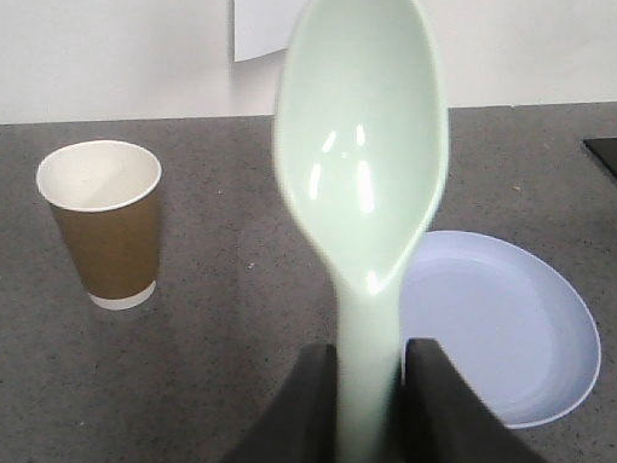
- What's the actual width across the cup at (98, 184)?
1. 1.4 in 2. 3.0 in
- 2
